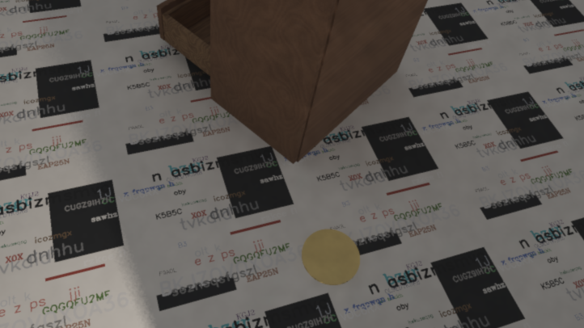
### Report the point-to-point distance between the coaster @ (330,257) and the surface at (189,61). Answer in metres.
0.494m

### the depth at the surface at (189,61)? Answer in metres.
1.036m

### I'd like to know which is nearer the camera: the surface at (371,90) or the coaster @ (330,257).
the coaster @ (330,257)

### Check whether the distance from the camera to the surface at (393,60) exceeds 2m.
no

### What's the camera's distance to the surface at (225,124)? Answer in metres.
0.963m

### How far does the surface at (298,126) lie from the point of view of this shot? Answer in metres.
0.845m

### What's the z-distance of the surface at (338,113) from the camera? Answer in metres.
0.945m

